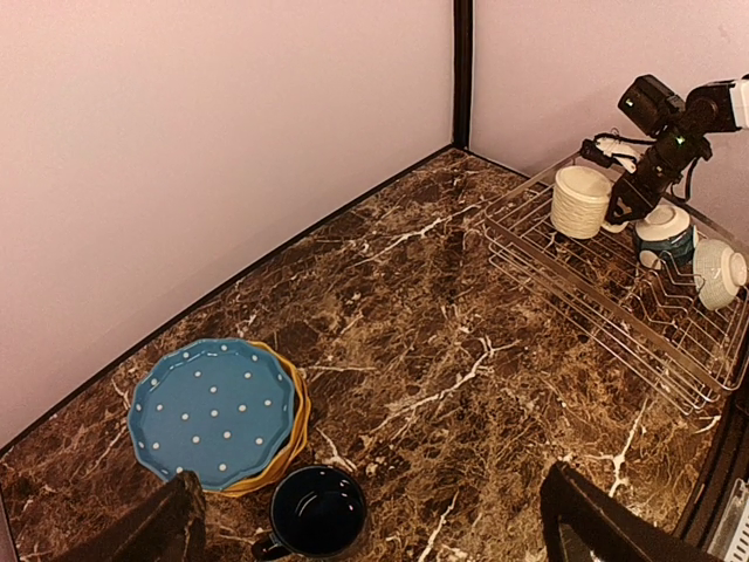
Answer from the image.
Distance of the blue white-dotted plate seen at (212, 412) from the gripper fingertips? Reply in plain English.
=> I'd put it at 37.1 cm.
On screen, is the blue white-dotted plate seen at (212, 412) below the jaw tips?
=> No.
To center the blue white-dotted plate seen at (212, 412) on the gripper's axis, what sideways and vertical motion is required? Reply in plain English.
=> Go 17.3 cm left and 21.1 cm down.
